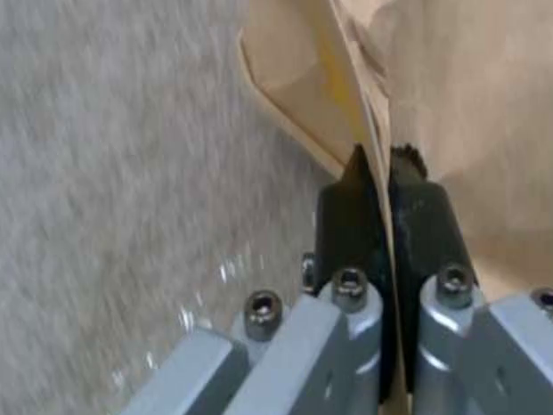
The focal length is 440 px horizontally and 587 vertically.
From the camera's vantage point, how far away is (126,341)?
17.5cm

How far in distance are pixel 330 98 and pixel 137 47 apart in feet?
0.289

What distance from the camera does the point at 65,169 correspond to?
0.185 metres

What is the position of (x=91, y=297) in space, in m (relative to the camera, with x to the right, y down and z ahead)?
(-0.070, 0.026, 0.179)

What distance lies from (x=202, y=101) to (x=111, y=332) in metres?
0.075

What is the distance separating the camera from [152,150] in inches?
7.07

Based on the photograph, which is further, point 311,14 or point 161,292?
point 161,292

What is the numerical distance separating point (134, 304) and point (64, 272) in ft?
0.098

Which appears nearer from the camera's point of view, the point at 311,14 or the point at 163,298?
the point at 311,14

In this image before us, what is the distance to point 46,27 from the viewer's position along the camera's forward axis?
0.194 m

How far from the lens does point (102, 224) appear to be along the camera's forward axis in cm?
18.0

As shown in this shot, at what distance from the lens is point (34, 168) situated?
7.40 inches

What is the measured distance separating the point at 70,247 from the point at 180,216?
0.044 metres

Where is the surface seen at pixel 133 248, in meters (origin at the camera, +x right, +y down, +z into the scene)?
(-0.054, 0.011, 0.178)

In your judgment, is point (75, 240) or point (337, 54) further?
point (75, 240)

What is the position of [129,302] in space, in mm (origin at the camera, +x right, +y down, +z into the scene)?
(-55, 27, 176)

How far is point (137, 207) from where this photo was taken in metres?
0.179

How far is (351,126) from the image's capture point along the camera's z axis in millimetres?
139

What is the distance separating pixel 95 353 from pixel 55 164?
2.32 inches

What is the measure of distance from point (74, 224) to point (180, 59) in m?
0.064

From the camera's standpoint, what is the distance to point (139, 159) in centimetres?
18.0
